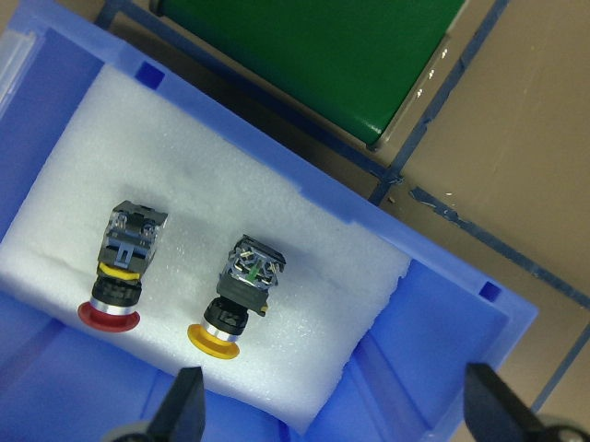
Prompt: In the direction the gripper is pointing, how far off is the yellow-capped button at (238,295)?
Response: ~12.1 cm.

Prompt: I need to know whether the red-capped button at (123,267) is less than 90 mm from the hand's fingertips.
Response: No.

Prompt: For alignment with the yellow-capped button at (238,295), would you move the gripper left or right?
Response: Left.

